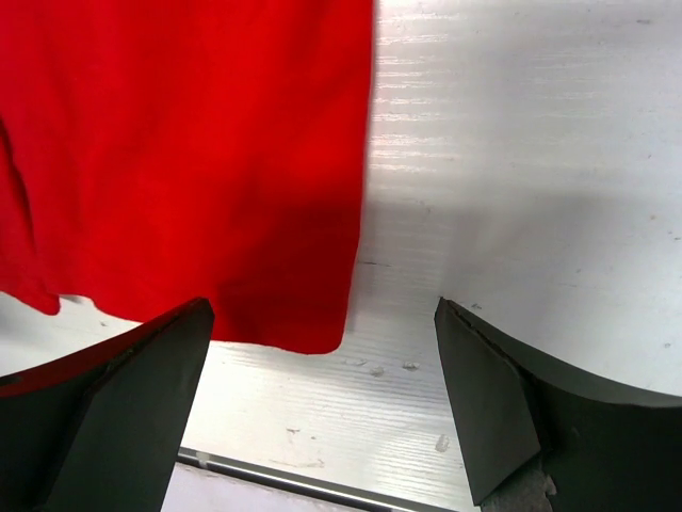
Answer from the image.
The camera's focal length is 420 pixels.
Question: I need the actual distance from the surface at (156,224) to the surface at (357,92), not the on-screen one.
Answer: Close to 9.4 cm.

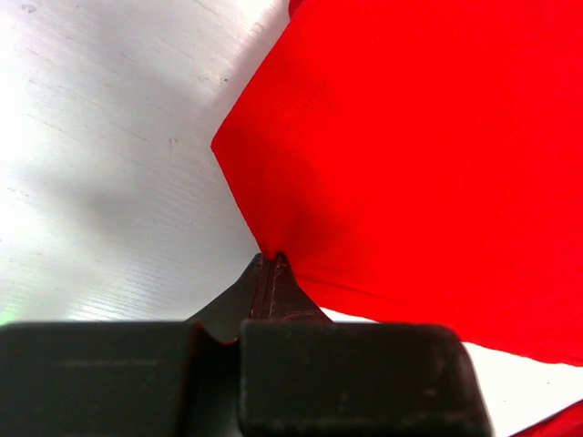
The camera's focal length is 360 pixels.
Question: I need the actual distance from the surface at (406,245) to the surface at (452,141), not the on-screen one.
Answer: Close to 5.1 cm.

